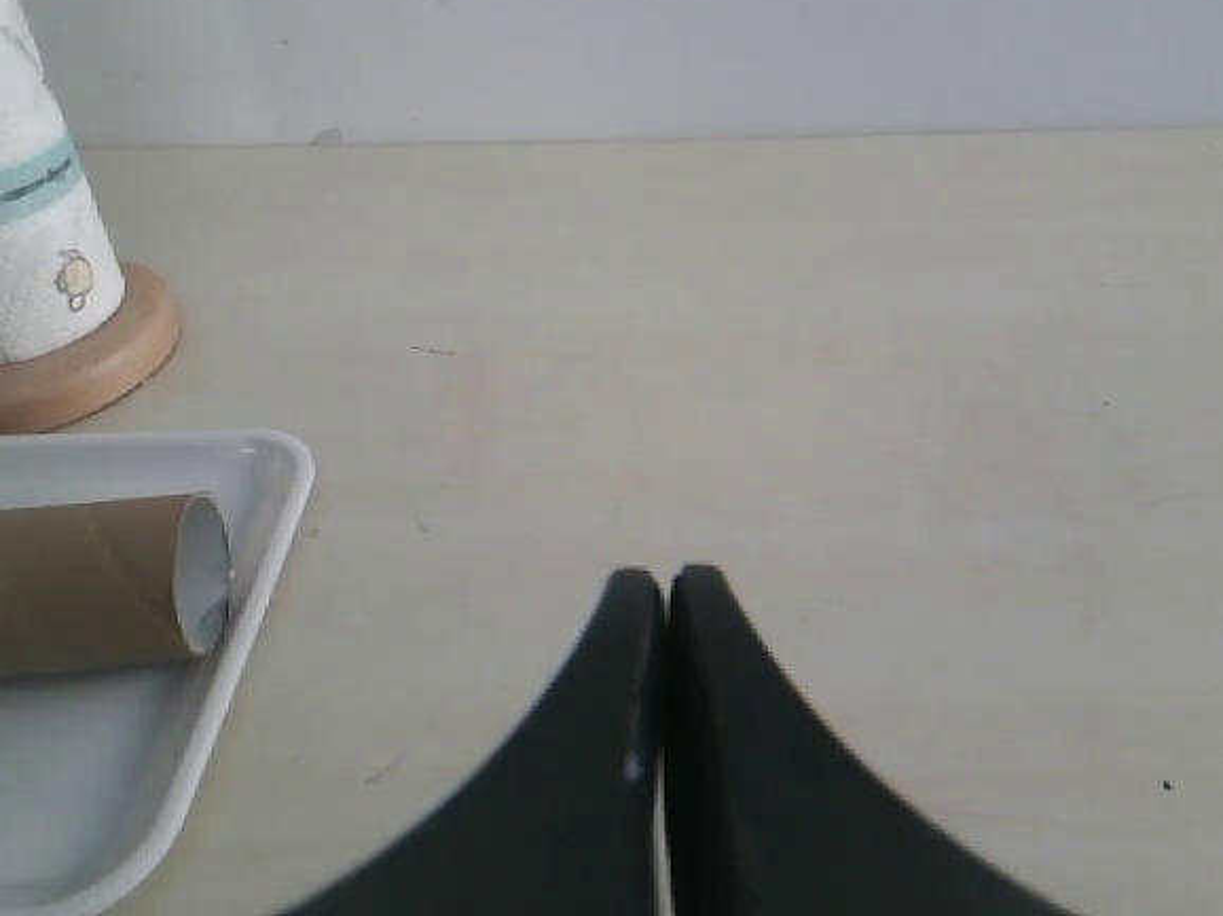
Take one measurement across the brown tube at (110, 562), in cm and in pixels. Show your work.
Real span ≈ 5.0 cm
Endpoints: (105, 503), (119, 668)
Span in the image = sqrt((119 - 105)^2 + (668 - 503)^2) = 166 px
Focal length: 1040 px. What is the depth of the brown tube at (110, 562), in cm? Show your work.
Depth = focal length * real span / span in the image = 1040 * 5.0 / 166 = 31.3 cm
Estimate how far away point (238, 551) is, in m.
0.375
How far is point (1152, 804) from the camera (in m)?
0.290
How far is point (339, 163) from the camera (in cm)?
65.5
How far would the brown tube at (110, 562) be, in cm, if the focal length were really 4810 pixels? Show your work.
Depth = focal length * real span / span in the image = 4810 * 5.0 / 166 = 144.9 cm
